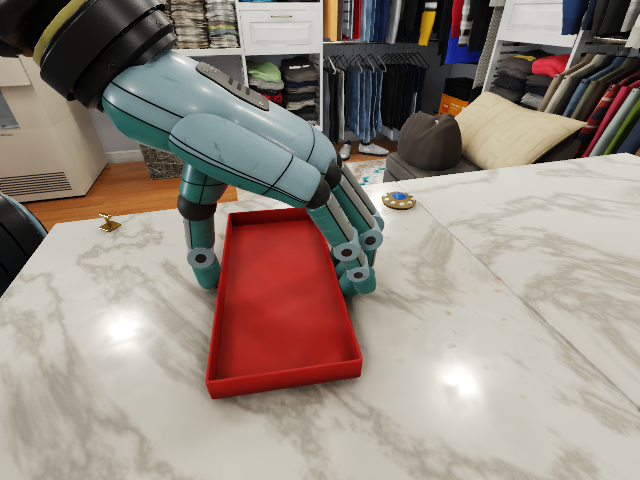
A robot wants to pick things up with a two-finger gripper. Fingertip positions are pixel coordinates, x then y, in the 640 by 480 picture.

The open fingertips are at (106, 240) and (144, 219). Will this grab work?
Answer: No

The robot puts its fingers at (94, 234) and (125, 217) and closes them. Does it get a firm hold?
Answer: Yes

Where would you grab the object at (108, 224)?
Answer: [[93, 229], [125, 220]]

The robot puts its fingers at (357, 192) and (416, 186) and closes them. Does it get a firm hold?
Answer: No

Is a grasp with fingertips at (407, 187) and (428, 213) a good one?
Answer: No

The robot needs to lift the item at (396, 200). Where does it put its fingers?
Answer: [[387, 189], [406, 215]]

